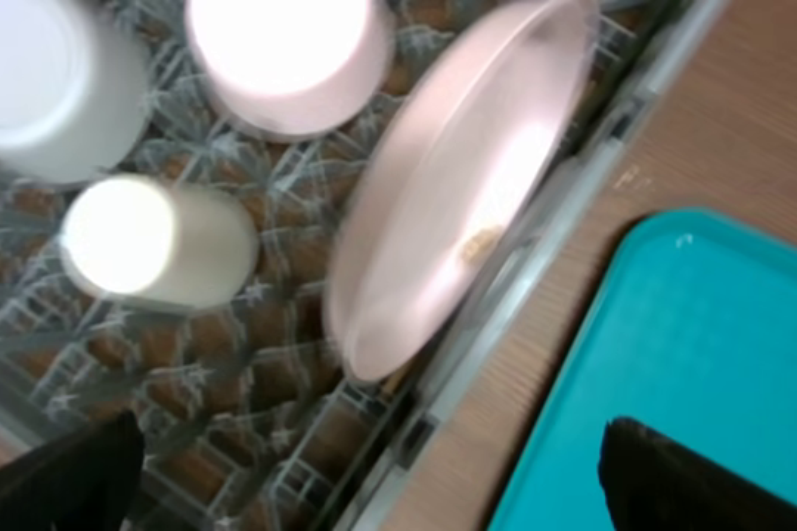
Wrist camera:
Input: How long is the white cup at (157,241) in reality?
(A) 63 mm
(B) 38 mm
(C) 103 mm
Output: (C) 103 mm
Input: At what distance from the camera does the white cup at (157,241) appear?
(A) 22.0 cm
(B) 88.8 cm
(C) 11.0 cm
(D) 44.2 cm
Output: (A) 22.0 cm
